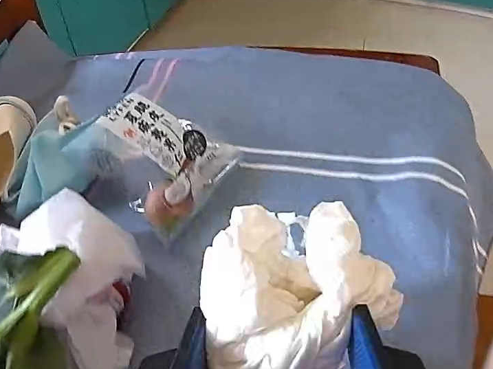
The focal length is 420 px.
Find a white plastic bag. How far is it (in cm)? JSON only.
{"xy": [276, 310], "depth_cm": 11.0}
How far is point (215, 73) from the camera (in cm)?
32.0
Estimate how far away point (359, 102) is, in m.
0.288
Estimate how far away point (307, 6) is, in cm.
136.4
